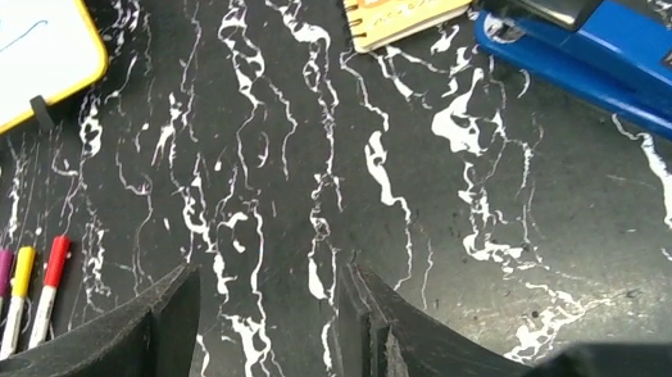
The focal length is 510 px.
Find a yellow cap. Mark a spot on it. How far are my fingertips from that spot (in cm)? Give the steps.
Where the fingertips would meet: pixel (268, 273), depth ≈ 14.9 cm
Yellow cap: pixel (26, 257), depth ≈ 42.9 cm
Forward = object depth - fingertip depth = 42.9 - 14.9 = 28.0 cm
Right of the fingertips ≈ -22.2 cm
Down from the fingertips ≈ 1.8 cm
Distance = √(forward² + right² + down²) = √(28.0² + (-22.2)² + 1.8²) = 35.8 cm
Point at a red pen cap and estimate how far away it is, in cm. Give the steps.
Pixel: (59, 249)
Opposite edges: (50, 285), (63, 235)
Apparent size = √((63 - 50)² + (285 - 235)²) = 52 px
Physical size ≈ 4.1 cm
Distance = focal length · physical size / apparent size = 510 · 4.1 / 52 = 40.2 cm
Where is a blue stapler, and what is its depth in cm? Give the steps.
Pixel: (544, 19)
Opposite edges: (577, 94), (621, 6)
Apparent size = √((621 - 577)² + (94 - 6)²) = 98 px
Physical size ≈ 4.9 cm
Distance = focal length · physical size / apparent size = 510 · 4.9 / 98 = 25.5 cm
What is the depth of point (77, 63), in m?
0.432
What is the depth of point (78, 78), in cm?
43.5
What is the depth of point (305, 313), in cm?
31.9
